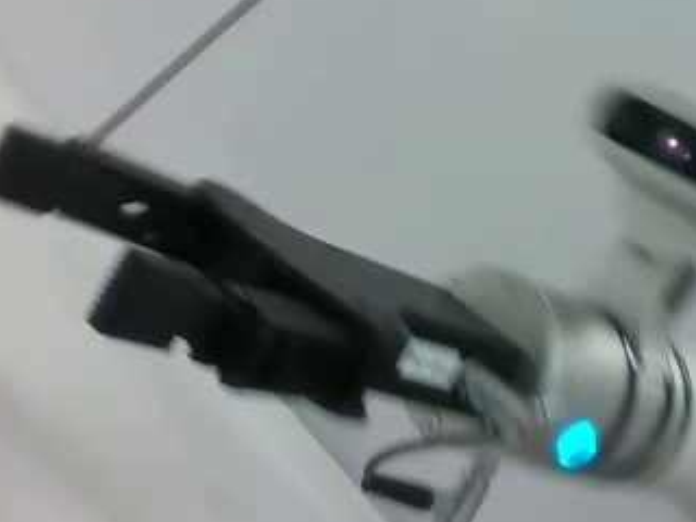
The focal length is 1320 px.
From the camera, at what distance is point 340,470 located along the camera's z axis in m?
0.726

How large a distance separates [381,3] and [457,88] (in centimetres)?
6.1

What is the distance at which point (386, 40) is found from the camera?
0.705 m

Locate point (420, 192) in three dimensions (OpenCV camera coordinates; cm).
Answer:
(3.9, -3.7, 71.3)

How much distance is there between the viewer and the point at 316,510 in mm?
648

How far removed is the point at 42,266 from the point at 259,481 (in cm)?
14.0

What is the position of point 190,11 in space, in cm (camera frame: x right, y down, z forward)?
(-8.6, -13.6, 71.9)

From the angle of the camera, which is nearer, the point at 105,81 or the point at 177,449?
the point at 177,449

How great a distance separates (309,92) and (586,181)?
0.156m

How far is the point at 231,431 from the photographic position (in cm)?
63.4

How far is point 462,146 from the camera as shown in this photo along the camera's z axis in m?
0.707

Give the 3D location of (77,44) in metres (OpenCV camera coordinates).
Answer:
(-0.148, -0.119, 0.728)

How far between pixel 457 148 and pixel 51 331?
25.4cm

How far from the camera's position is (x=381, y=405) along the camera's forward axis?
72.8 centimetres

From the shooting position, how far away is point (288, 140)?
28.38 inches

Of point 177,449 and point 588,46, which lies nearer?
point 177,449

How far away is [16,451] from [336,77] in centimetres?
32.1

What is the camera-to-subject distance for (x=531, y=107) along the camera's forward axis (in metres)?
0.699

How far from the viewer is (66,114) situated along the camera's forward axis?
73.4 centimetres

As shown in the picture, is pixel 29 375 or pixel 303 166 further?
pixel 303 166

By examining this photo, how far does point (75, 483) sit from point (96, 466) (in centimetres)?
2.4
